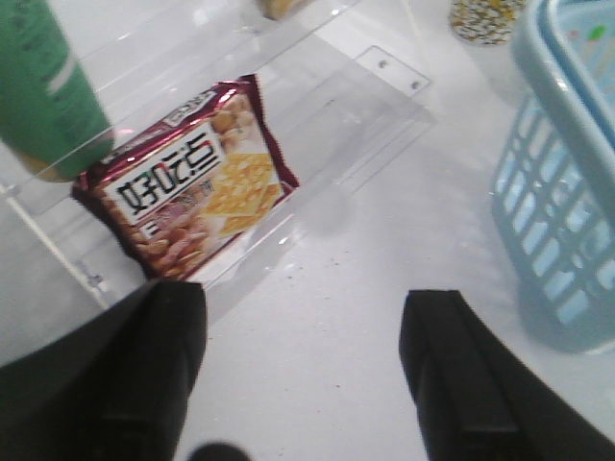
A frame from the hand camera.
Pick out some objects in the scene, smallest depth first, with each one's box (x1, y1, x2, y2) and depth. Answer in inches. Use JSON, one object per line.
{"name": "green cylindrical container", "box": [0, 0, 113, 181], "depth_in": 11.3}
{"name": "light blue plastic basket", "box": [493, 0, 615, 348], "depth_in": 12.1}
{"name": "clear plastic tray", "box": [0, 0, 430, 306], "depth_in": 19.1}

